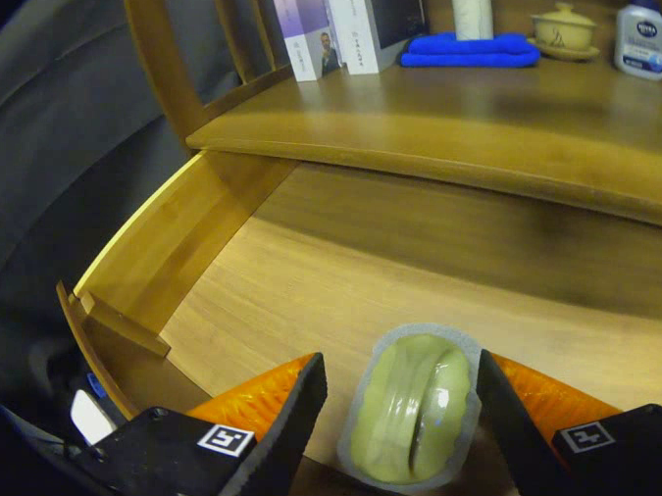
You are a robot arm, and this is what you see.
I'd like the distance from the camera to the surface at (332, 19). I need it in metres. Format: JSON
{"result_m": 0.263}
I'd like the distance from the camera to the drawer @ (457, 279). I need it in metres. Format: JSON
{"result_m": 0.210}
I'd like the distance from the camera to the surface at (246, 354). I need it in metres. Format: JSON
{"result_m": 0.223}
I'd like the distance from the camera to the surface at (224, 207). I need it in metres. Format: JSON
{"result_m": 0.311}
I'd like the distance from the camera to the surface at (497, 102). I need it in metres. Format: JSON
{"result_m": 0.176}
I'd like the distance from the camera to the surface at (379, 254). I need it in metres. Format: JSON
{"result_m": 0.248}
